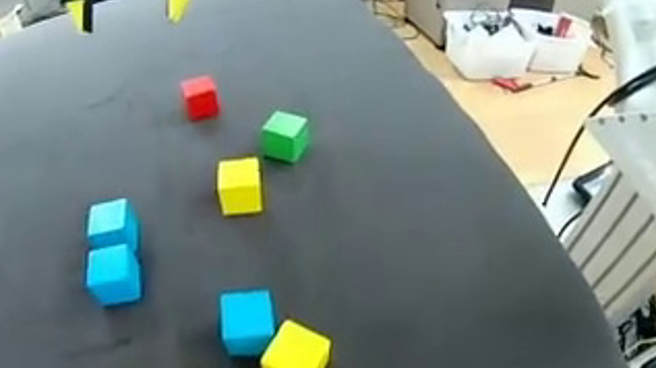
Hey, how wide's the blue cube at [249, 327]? That'd be about 0.032 m.
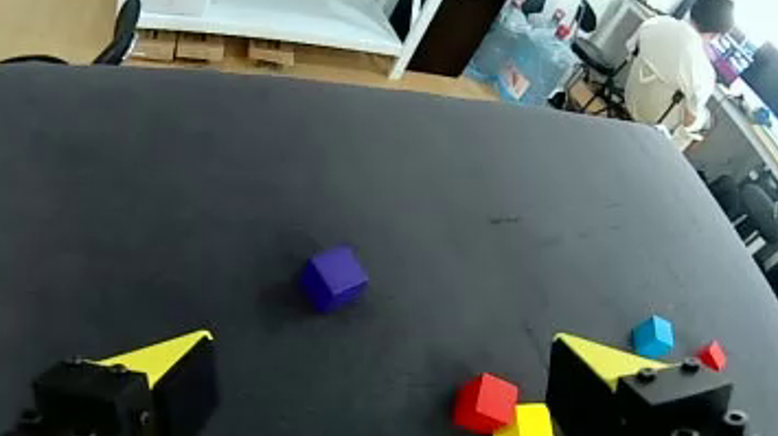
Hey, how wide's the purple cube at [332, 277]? That'd be about 0.041 m.
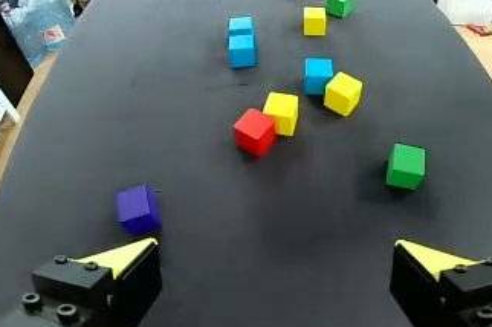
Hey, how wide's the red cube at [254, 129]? That'd be about 0.040 m.
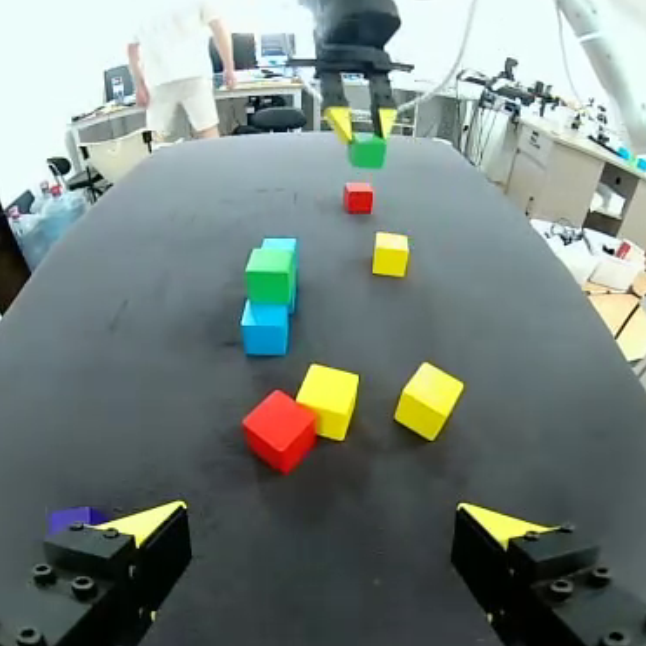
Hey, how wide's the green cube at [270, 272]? That'd be about 0.032 m.
